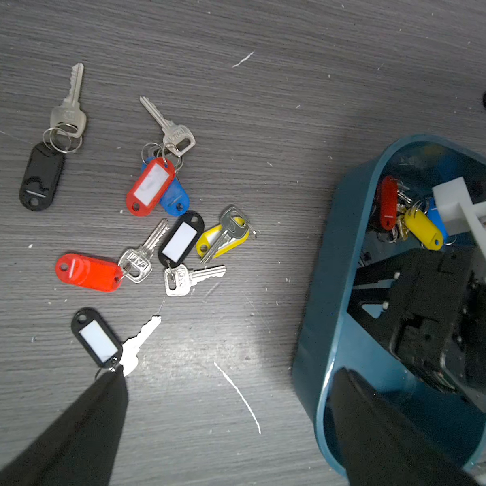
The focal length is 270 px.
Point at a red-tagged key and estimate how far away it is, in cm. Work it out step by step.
Position in the image: (153, 183)
Opposite edges: (132, 213), (168, 160)
Size in the image = √((168 - 132)² + (213 - 160)²) = 64 px
Actual size ≈ 4.9 cm
Depth = focal length · actual size / size in the image = 270 · 4.9 / 64 = 20.7 cm
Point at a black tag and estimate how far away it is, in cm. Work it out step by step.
Position in the image: (45, 160)
Opposite edges: (31, 210), (50, 149)
Size in the image = √((50 - 31)² + (210 - 149)²) = 64 px
Actual size ≈ 4.5 cm
Depth = focal length · actual size / size in the image = 270 · 4.5 / 64 = 19.0 cm
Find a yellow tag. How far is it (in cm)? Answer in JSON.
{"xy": [210, 235], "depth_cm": 23.0}
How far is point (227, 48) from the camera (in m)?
0.23
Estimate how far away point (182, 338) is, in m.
0.23
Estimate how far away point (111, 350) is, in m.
0.21
